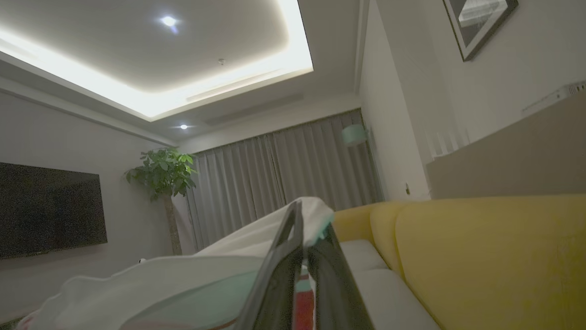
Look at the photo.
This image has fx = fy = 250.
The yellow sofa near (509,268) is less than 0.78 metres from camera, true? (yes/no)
yes
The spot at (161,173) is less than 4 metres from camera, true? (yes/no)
yes
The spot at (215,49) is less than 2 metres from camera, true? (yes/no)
no
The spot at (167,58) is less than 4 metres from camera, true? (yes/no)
yes
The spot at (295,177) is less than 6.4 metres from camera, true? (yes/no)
yes
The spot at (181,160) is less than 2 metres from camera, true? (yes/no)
no
